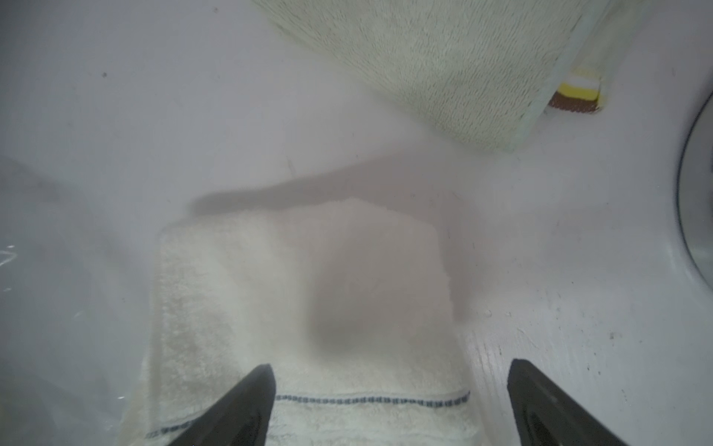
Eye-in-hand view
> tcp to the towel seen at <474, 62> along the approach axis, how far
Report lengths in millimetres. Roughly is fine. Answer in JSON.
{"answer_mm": 82}
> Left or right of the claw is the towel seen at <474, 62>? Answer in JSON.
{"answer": "right"}
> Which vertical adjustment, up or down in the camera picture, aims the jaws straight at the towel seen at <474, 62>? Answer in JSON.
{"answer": "up"}
